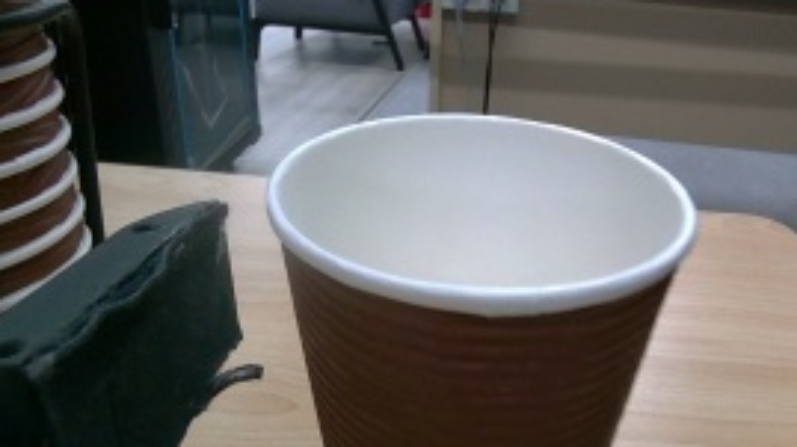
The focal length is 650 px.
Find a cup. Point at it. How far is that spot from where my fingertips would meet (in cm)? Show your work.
Where the fingertips would meet: at (547, 223), depth ≈ 11.2 cm
Cup: at (478, 333), depth ≈ 10.1 cm
Forward = object depth − fingertip depth = 10.1 − 11.2 = -1.1 cm
Right of the fingertips ≈ -1.2 cm
Down from the fingertips ≈ 1.7 cm
Straight-line distance = √(forward² + right² + down²) = √((-1.1)² + (-1.2)² + 1.7²) = 2.4 cm
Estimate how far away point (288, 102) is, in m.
2.780
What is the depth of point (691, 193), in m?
2.134
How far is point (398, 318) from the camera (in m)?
0.101
